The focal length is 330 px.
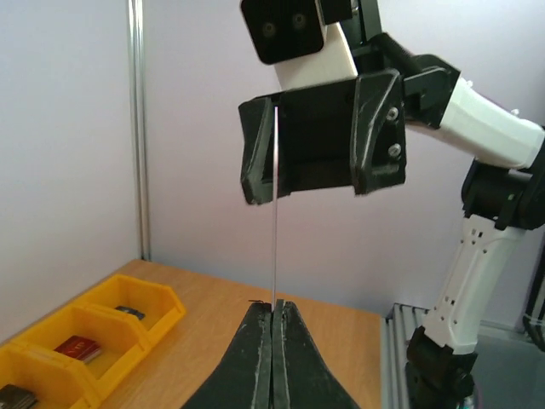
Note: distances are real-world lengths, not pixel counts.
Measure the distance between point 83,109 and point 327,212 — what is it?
0.605 m

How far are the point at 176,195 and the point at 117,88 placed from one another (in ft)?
1.015

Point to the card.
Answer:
(275, 213)

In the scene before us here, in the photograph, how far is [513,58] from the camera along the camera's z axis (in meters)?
0.633

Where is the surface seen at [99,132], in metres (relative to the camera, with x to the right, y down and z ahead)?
(-0.403, -0.164, 0.782)

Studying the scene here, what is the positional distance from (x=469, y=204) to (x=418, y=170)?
11.41 inches

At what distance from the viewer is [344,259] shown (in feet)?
2.759

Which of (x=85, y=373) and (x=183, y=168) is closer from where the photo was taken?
(x=85, y=373)

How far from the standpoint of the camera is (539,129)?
15.14 inches

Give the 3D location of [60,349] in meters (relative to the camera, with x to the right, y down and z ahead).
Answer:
(-0.380, 0.268, 0.598)

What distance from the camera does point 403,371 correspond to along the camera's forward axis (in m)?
0.631

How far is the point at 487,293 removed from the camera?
1.504ft

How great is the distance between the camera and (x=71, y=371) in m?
0.484

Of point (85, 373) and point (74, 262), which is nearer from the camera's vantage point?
point (85, 373)

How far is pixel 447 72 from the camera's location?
0.948 ft

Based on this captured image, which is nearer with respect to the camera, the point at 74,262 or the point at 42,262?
the point at 42,262

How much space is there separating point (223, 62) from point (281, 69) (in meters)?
0.649

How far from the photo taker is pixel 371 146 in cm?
15.2
